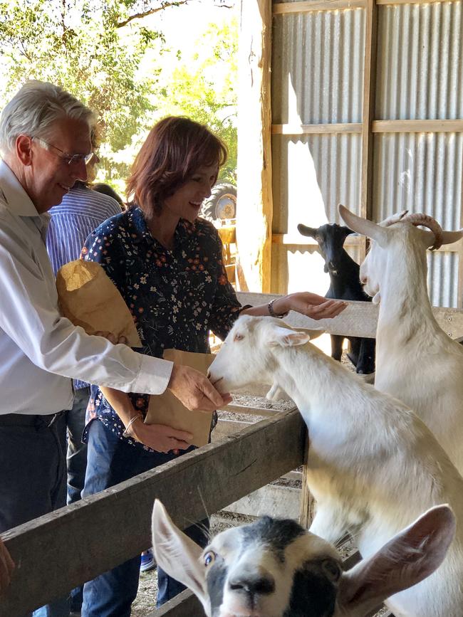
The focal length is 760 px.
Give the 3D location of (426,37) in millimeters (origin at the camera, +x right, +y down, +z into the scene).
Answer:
(2195, -3057, 8539)

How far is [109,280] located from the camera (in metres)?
2.27

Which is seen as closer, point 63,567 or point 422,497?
point 63,567

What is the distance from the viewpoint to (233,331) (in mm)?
2467

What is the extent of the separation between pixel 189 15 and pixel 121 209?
25586 millimetres

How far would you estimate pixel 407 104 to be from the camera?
8.72 metres

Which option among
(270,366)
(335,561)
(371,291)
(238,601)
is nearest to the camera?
(238,601)

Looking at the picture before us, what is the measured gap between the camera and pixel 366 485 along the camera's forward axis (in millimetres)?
2053

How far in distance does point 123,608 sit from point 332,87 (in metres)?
7.69

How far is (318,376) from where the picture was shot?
226 centimetres

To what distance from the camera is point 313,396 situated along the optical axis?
7.38 ft

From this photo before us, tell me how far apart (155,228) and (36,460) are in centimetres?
88

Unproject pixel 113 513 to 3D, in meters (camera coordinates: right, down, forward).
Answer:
(-0.26, 0.45, 1.66)

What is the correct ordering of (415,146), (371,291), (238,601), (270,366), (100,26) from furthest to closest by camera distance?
(100,26) → (415,146) → (371,291) → (270,366) → (238,601)

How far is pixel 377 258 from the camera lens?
2992mm

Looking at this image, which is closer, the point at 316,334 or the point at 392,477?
the point at 392,477

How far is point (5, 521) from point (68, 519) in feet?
2.40

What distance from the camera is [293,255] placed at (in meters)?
9.48

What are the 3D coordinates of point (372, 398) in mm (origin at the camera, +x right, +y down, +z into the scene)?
(405, 259, 2184)

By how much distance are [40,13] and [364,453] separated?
15.8 m

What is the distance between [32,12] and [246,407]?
13162mm

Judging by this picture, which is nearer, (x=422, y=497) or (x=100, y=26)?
(x=422, y=497)

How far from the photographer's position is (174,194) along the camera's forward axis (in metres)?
2.59
